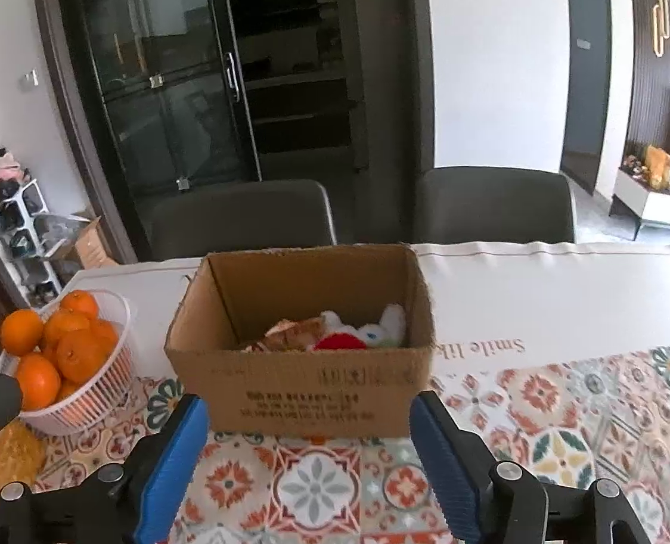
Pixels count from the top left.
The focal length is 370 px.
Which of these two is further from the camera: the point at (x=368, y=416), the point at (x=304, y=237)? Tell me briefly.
Farther: the point at (x=304, y=237)

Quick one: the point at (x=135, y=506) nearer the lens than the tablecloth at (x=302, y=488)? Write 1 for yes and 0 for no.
1

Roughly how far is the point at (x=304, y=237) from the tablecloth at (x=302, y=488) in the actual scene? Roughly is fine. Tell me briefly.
My estimate is 45 cm.

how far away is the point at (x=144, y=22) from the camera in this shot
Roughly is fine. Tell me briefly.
Approximately 111 cm.

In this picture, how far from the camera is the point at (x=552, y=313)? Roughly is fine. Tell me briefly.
It's roughly 49 cm from the lens.

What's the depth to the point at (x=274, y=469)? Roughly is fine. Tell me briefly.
34 cm.

